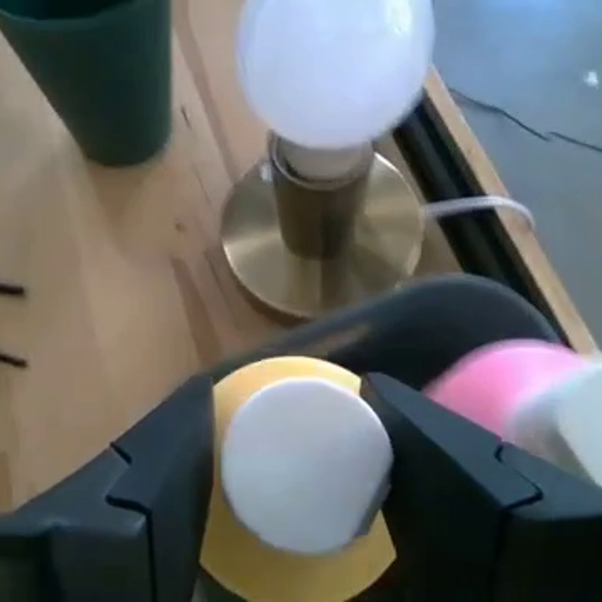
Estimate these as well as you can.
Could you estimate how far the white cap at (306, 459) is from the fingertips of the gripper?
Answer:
About 2.7 cm.
